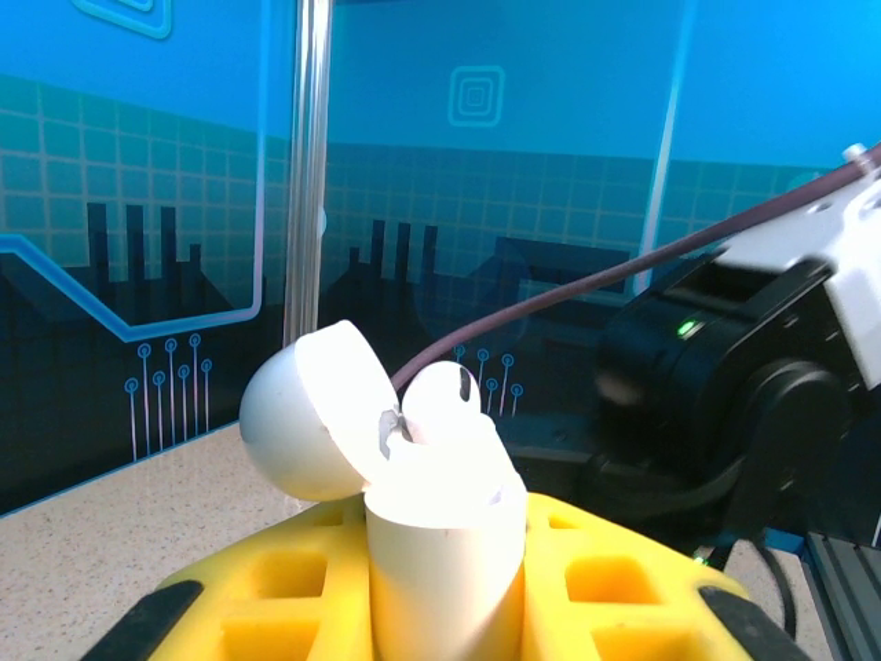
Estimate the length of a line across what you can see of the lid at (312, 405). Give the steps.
Physical size ≈ 2.2 cm
Edge pixels: (279, 352), (364, 488)
Size in pixels = √((364 − 279)² + (488 − 352)²) = 160 px
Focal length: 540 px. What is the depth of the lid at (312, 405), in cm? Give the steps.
Depth = focal length × physical size / size in pixels = 540 × 2.2 / 160 = 7.4 cm
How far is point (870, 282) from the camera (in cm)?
17.2
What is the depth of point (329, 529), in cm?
7.5
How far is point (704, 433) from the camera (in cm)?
17.0
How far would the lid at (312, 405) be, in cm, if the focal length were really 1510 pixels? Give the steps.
Depth = focal length × physical size / size in pixels = 1510 × 2.2 / 160 = 20.8 cm
